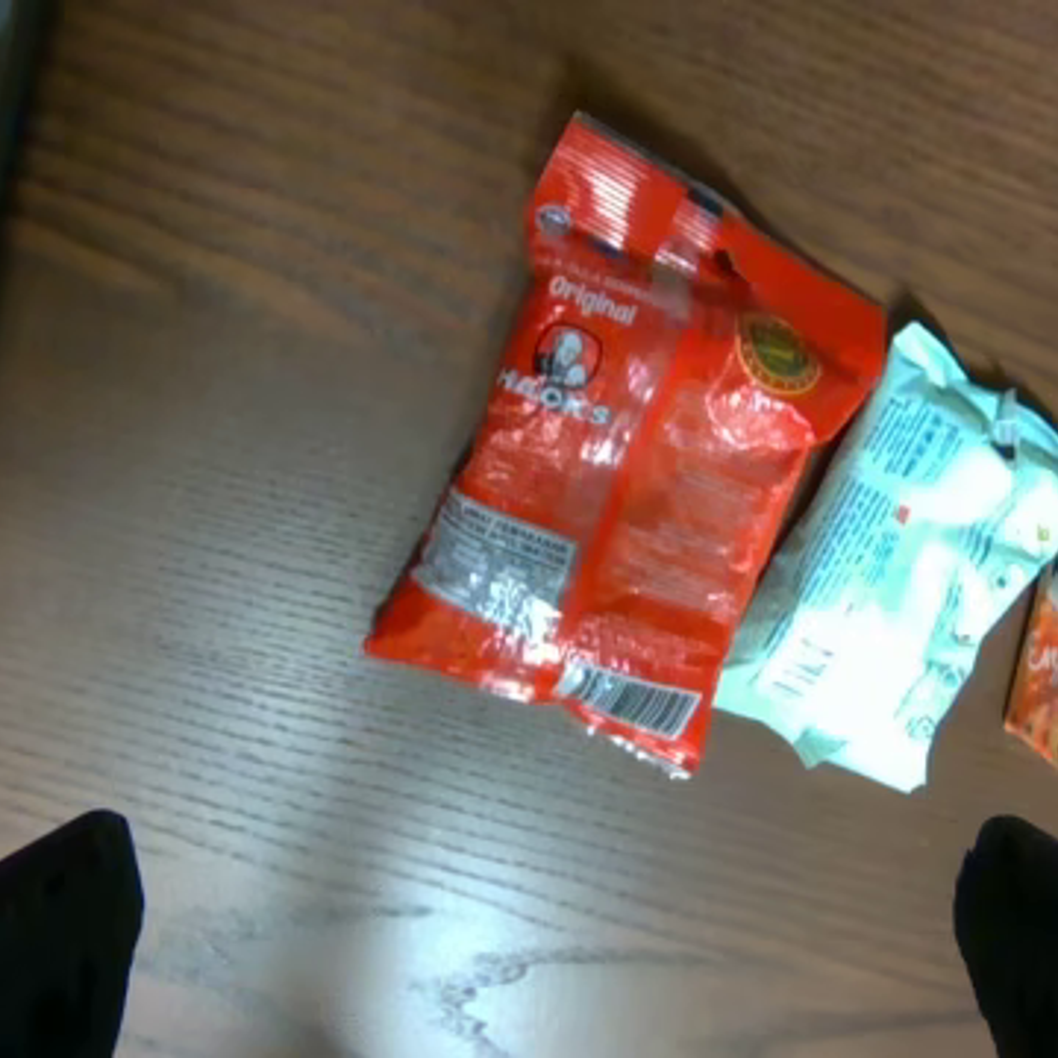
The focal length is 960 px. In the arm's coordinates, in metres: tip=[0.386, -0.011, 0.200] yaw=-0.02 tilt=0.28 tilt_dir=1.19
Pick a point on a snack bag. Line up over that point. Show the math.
Snack bag: at (695, 351)
Where the gripper would land: (473, 530)
Offset right in the picture: about 0.059 m
Offset up in the picture: about 0.050 m
Picture right, in the arm's axes = (cos(yaw), sin(yaw)) = (cos(-0.02), sin(-0.02)) = (1.000, -0.020)
Picture up, in the arm's axes = (-sin(yaw), cos(yaw)) = (0.020, 1.000)
Move = offset right * picture right + offset up * picture up = 0.059 * (1.000, -0.020) + 0.050 * (0.020, 1.000) = (0.060, 0.049) m
New position = tip + move = (0.386, -0.011) + (0.060, 0.049) = (0.446, 0.038) m
Length of the move = sqrt(0.060^2 + 0.049^2) = 0.077 m
Lined up to begin with (within 0.02 m)? 0.077 >= 0.02, so no
